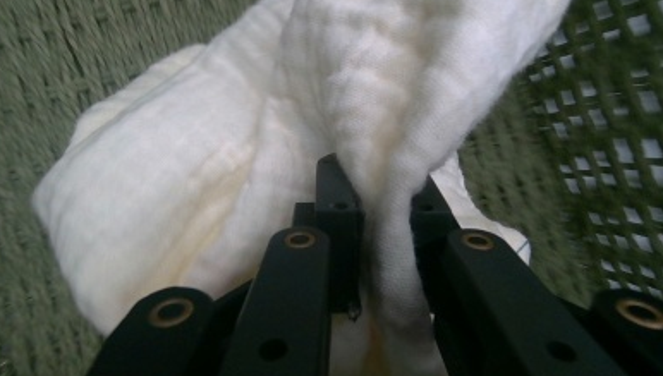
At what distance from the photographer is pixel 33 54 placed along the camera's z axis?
15.8cm

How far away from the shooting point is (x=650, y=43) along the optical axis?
12.0 cm

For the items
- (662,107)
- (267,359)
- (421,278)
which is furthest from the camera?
(662,107)

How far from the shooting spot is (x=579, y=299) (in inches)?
6.80

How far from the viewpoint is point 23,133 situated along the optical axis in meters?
0.154

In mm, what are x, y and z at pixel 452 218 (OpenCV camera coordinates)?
(28, 7, 84)

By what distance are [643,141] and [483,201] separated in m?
0.063

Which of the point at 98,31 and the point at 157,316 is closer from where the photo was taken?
the point at 157,316

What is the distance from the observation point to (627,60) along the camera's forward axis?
12.9cm

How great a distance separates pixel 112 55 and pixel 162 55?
0.020 m

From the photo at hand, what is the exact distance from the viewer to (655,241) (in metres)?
0.138

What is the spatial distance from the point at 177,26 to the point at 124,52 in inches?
0.98

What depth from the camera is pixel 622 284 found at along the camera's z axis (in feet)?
0.521

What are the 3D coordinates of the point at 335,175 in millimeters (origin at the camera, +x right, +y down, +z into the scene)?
(1, -3, 100)

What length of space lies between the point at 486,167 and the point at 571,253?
2.30 inches

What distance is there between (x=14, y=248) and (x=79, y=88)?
0.069 metres

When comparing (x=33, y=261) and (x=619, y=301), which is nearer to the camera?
(x=619, y=301)

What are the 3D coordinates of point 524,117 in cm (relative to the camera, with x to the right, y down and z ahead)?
(9.4, -3.4, 17.8)

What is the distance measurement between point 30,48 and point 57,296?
10.2cm

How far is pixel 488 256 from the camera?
0.072 meters

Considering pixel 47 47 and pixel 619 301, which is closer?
pixel 619 301

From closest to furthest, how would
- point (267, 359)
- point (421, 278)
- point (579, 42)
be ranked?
point (267, 359), point (421, 278), point (579, 42)

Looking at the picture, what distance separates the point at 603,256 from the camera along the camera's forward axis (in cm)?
16.4
